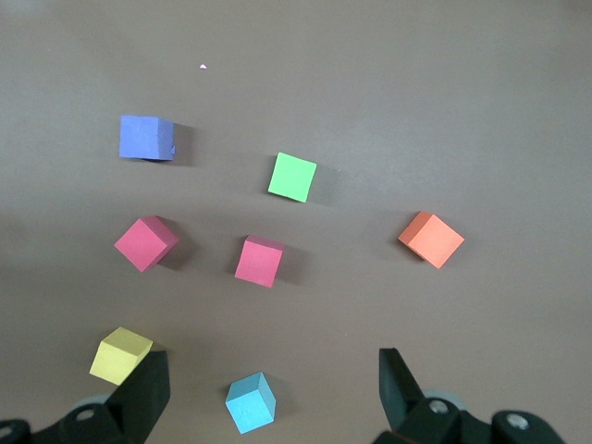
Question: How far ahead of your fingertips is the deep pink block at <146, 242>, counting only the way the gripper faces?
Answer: ~15.0 in.

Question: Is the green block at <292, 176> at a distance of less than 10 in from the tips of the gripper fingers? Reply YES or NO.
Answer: NO.

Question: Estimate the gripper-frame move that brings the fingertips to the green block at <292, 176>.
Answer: 0.3 in right, 3.4 in up, 14.7 in forward.

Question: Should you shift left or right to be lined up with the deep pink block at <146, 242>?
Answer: Left.

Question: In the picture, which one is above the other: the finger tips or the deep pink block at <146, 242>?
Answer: The deep pink block at <146, 242>.

